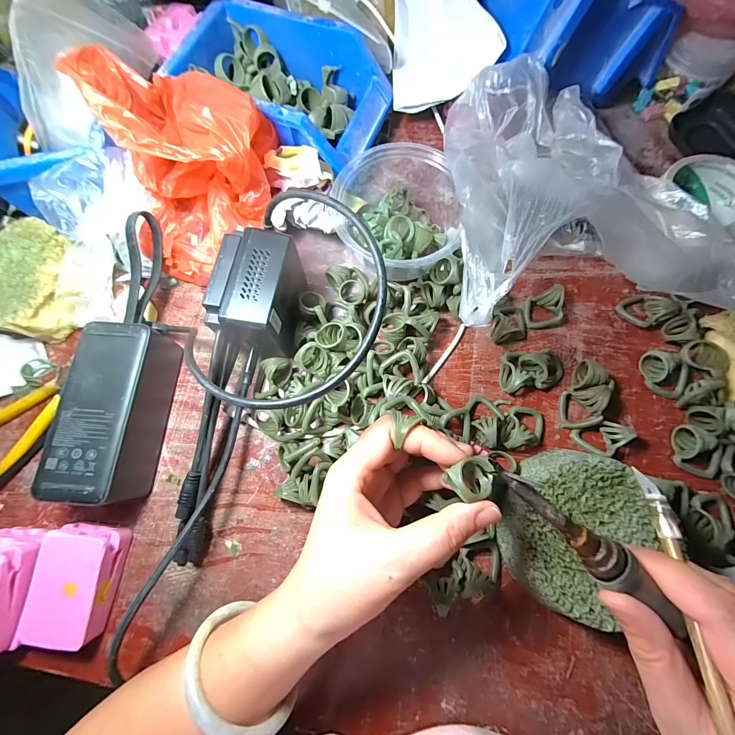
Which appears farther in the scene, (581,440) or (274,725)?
(581,440)

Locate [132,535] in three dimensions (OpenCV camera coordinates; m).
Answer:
(-0.182, 0.130, 0.258)

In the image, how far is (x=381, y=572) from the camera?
0.160 meters

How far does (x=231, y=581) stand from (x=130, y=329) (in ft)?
0.672

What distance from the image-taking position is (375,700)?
23.0 cm

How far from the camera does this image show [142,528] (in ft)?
0.858

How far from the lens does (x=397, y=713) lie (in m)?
0.226

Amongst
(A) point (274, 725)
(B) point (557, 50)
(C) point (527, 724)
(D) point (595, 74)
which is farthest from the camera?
(D) point (595, 74)

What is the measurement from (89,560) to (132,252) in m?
0.234

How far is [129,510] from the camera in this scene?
263 mm

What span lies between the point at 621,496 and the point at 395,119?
404 mm

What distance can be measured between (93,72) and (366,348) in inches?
10.50

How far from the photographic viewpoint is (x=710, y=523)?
23.9 cm

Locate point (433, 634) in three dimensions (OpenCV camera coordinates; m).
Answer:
(0.047, 0.190, 0.237)

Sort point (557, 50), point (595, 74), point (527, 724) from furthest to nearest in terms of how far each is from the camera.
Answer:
1. point (595, 74)
2. point (557, 50)
3. point (527, 724)

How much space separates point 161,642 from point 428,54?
562 millimetres

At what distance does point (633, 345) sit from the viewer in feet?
0.953

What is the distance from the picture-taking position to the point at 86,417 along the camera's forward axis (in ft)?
0.771

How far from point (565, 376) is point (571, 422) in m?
0.040

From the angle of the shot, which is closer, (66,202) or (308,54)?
(66,202)

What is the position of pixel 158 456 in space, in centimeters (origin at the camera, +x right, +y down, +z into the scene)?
(-17.1, 7.3, 27.4)

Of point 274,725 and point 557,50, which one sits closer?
point 274,725

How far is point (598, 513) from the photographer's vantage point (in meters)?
0.215
